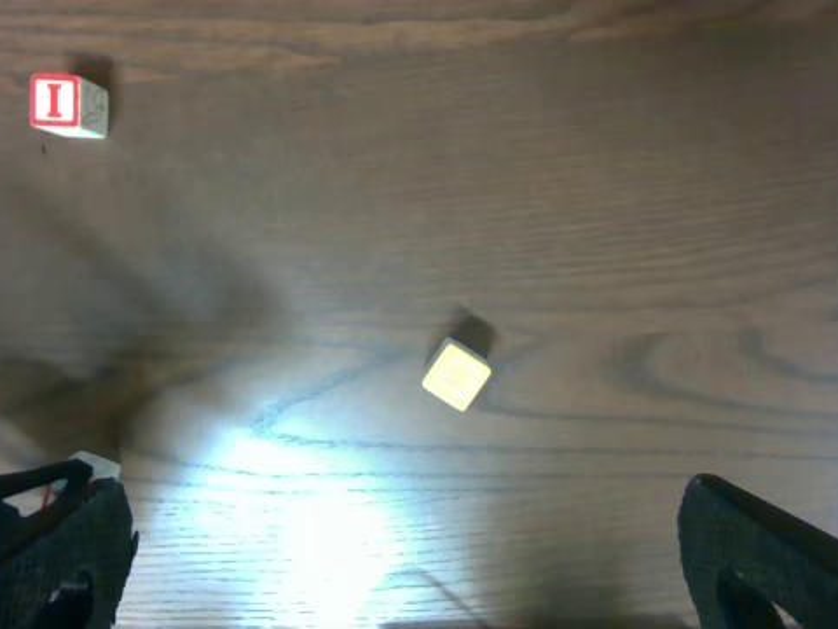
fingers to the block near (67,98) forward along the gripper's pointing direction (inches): 10.7
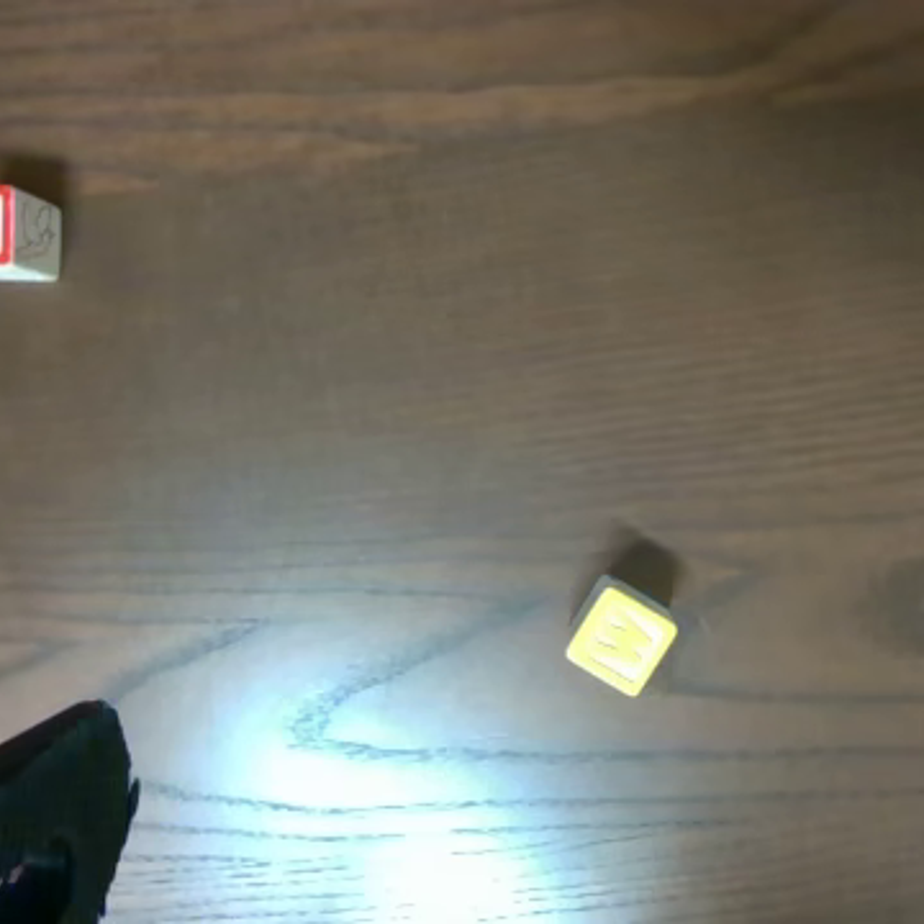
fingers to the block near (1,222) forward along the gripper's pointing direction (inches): 9.4
